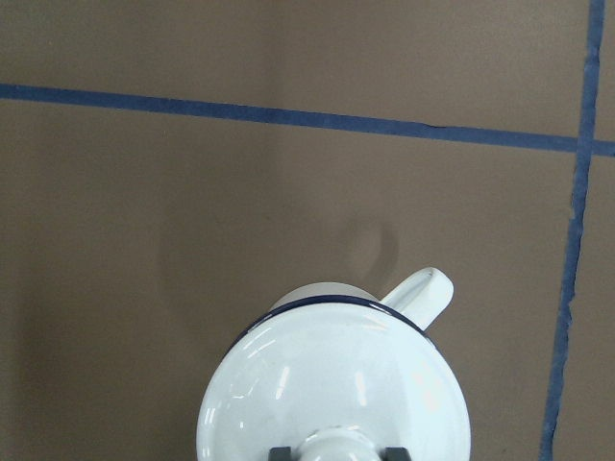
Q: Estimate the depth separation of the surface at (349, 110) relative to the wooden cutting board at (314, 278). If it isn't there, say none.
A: none
